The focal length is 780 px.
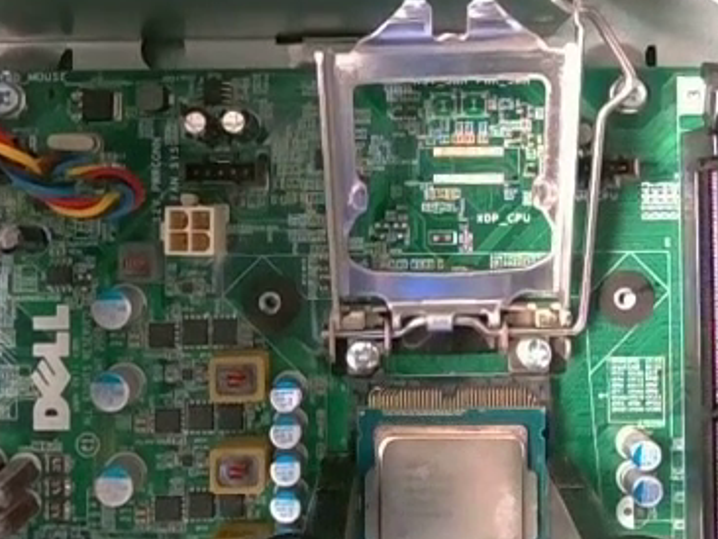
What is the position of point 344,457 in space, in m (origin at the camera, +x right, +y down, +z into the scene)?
(-0.003, 0.037, 0.159)

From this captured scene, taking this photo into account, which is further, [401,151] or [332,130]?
[401,151]

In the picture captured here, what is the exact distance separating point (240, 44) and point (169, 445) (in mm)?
88

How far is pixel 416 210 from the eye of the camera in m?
0.16

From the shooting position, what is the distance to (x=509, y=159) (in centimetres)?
16.2

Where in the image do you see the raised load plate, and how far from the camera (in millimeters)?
(452,61), 135 millimeters

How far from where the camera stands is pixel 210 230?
0.15m

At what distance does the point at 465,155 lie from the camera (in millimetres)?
162

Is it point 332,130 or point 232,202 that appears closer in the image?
point 332,130

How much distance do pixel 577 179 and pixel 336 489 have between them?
0.07 metres

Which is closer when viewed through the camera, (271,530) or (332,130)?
(332,130)

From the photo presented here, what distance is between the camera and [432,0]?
14.1cm

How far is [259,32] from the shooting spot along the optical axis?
165mm

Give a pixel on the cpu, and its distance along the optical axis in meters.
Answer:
(452,506), 0.157 meters

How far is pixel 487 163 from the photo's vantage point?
0.16 meters

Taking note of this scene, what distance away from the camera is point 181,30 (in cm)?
16.2

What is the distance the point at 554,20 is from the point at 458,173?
37 mm

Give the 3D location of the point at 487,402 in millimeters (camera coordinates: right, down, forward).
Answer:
(26, 27, 161)

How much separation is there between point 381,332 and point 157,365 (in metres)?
0.05
